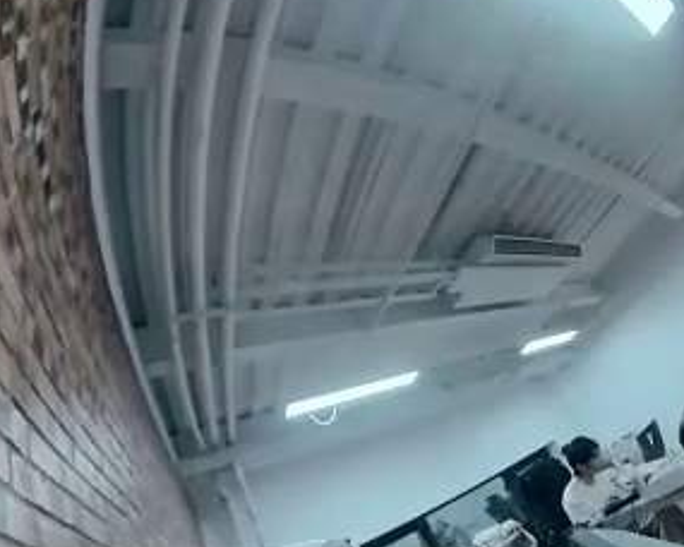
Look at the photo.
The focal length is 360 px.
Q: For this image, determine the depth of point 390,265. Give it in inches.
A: 106.6 in.
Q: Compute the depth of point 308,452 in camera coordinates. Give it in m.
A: 3.595 m.
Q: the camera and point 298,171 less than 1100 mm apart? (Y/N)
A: N.
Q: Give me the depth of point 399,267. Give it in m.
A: 2.578 m.
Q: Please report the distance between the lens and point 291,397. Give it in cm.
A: 358.4 cm.
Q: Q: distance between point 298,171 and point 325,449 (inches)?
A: 114.3 in.
